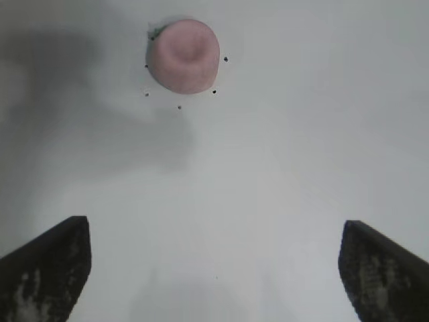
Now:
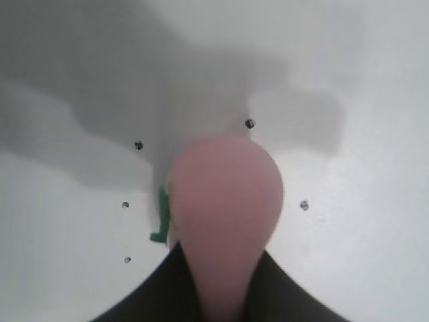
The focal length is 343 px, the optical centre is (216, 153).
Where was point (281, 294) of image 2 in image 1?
on the gripper
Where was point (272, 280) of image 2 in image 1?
on the gripper
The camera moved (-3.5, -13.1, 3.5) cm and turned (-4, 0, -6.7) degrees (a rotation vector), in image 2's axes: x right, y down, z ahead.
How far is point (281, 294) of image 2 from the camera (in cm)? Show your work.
In image 1: it moves with the camera, so can't triangulate
Depth: about 7.5 cm
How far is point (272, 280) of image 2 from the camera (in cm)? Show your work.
In image 1: it moves with the camera, so can't triangulate
Depth: about 8.1 cm
